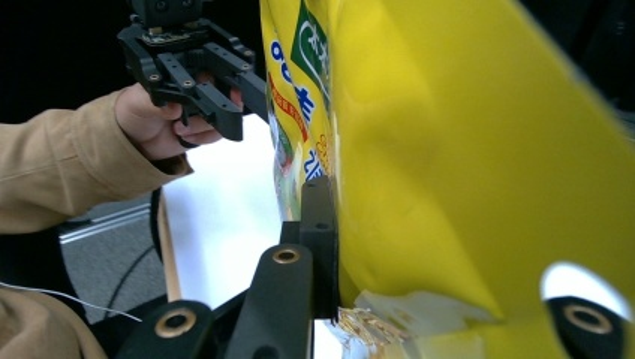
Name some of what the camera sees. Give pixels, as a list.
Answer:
- pouch (465, 150)

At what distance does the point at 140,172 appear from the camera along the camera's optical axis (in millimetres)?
309

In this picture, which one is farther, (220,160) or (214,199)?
(220,160)

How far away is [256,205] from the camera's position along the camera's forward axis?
42.0 cm

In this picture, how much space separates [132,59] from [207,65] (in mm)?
53

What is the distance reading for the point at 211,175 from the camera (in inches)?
18.56

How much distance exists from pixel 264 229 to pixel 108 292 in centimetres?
99.7

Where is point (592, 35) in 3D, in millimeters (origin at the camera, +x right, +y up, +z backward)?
(1055, 554, -1241)

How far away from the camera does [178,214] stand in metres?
0.416

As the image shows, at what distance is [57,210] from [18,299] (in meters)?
0.091

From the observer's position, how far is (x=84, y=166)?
0.296m

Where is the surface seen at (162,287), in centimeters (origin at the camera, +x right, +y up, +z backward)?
(-52.5, -37.0, -110.2)

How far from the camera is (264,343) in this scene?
0.053 m

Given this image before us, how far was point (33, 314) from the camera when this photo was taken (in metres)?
0.303

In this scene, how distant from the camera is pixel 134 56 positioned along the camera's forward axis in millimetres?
229

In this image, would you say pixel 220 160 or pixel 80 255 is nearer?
pixel 220 160

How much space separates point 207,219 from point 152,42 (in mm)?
227
